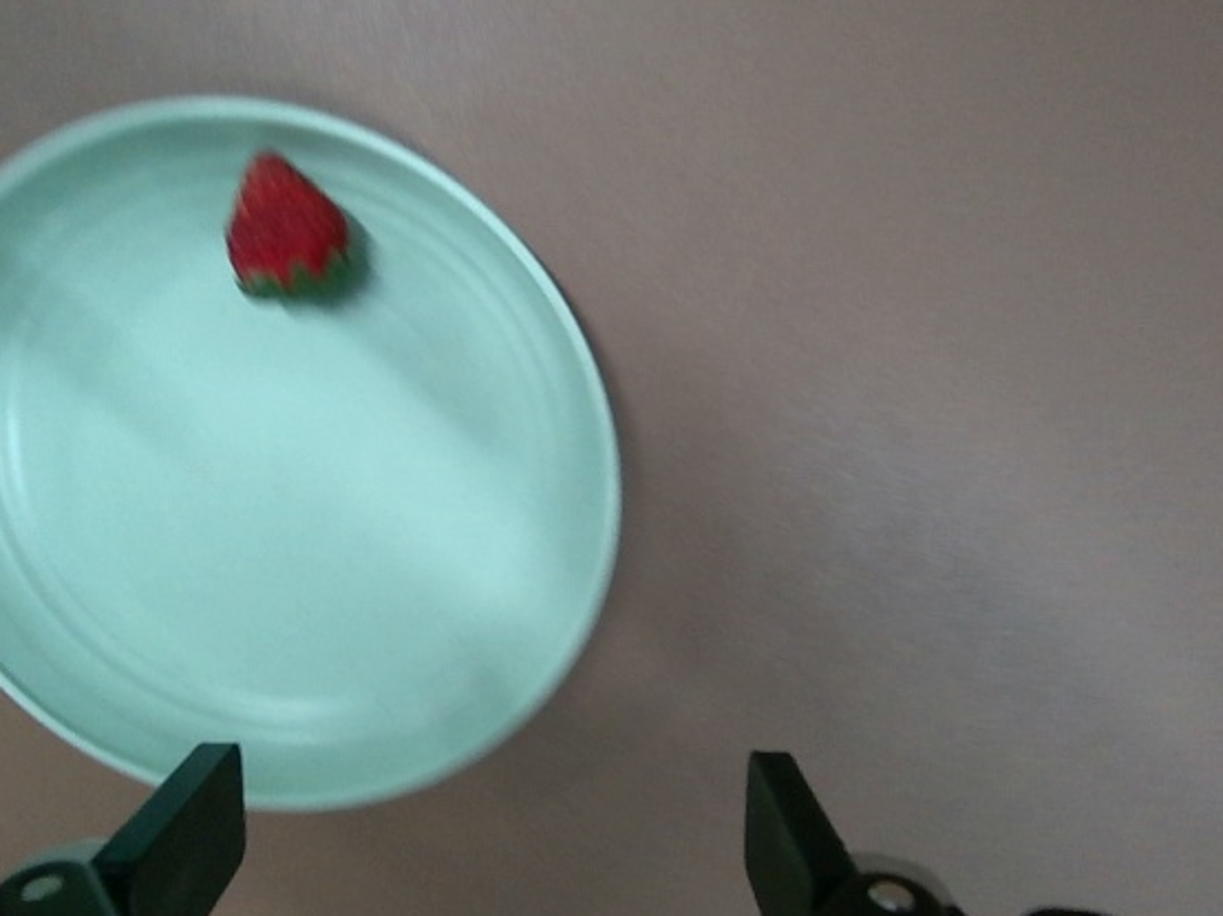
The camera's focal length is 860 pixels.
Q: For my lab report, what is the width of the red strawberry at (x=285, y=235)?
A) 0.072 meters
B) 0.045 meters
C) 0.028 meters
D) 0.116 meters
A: C) 0.028 meters
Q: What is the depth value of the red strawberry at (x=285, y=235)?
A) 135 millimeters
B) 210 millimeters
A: B) 210 millimeters
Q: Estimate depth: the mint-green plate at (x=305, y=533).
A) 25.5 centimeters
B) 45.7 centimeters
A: A) 25.5 centimeters
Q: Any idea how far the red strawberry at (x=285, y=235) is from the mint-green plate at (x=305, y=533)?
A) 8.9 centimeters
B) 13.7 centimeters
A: A) 8.9 centimeters
